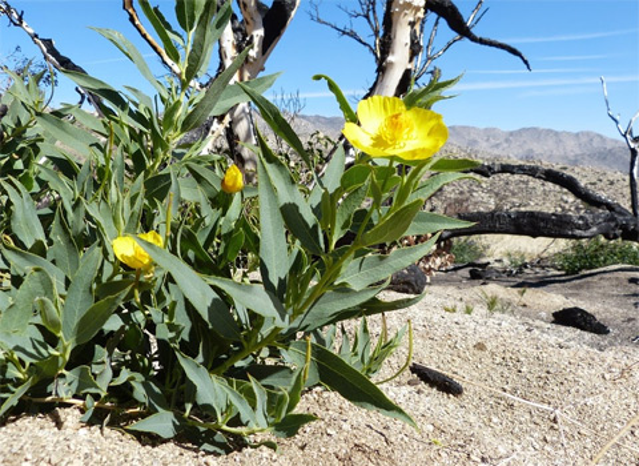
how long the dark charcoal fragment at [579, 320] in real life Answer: 0.12 m
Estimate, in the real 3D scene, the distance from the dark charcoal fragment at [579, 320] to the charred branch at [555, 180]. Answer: 1.45 m
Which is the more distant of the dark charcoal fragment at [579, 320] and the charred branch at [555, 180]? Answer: the charred branch
